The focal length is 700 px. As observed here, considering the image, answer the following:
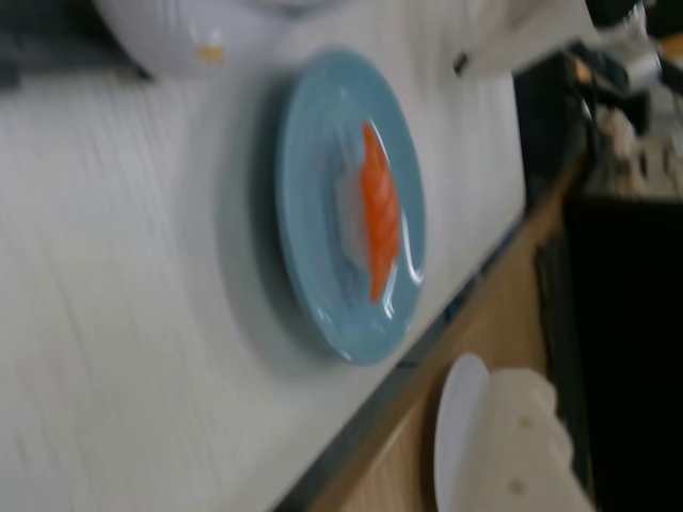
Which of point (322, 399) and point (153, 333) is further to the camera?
point (322, 399)

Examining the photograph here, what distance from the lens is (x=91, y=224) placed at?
9.46 inches

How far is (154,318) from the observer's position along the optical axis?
0.867 ft

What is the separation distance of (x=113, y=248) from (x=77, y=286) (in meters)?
0.021

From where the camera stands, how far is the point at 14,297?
0.215 meters

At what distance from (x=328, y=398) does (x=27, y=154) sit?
0.203 metres

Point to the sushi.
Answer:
[379, 212]

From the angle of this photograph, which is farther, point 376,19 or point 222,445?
point 376,19

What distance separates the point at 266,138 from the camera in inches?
12.85

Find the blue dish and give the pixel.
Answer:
(311, 160)

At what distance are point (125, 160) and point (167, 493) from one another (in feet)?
0.424

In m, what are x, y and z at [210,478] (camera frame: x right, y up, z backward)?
(-0.065, -0.094, -0.287)

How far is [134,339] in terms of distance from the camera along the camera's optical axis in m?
0.256

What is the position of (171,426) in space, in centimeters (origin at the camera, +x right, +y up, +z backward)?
(-7.6, -6.8, -27.0)

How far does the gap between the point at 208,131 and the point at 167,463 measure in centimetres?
13.6

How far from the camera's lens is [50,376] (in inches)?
8.85

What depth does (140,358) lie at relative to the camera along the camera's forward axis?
258mm

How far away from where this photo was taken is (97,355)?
241 millimetres
